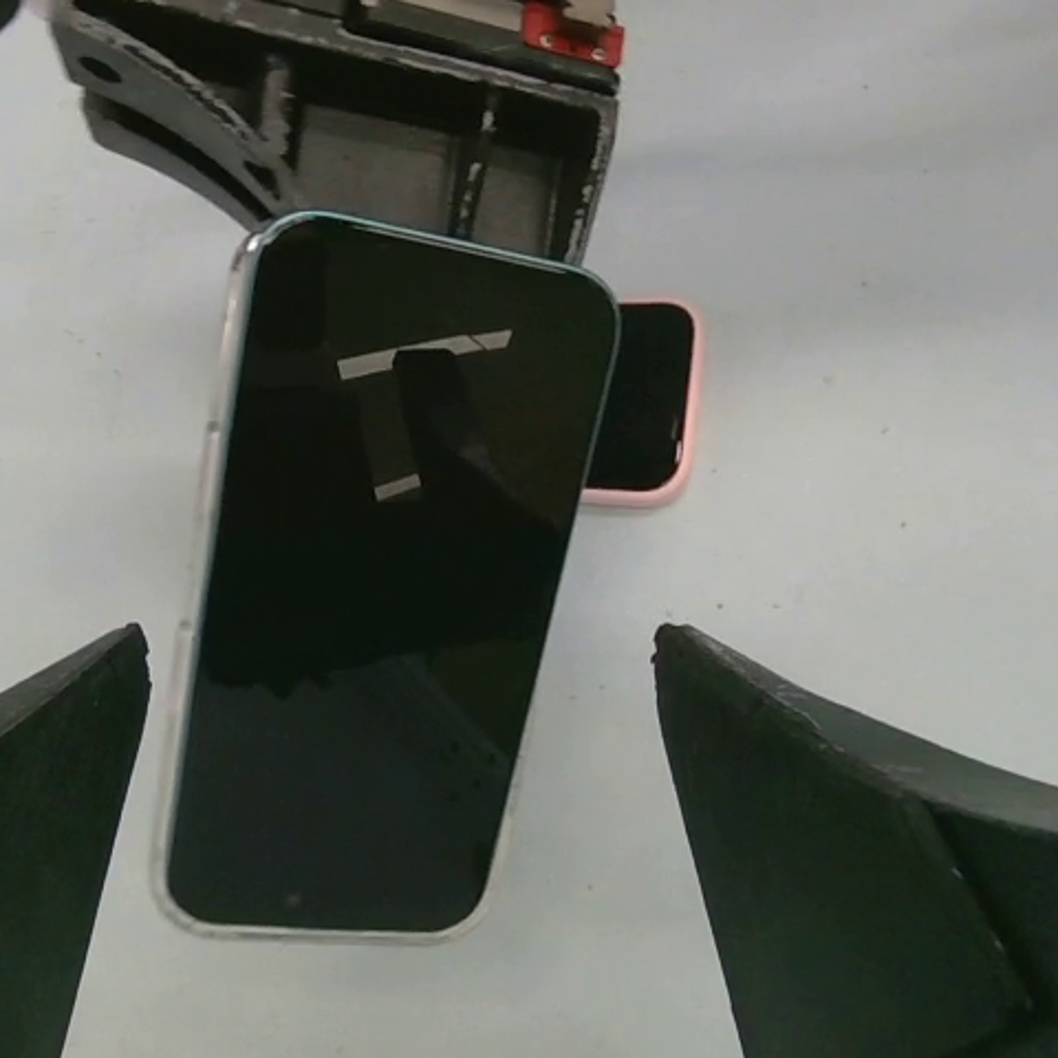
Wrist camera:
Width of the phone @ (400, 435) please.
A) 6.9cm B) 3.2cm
A
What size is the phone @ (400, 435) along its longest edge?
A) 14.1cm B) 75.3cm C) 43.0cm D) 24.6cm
A
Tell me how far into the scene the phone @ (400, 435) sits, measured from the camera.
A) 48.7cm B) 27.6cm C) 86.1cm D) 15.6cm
D
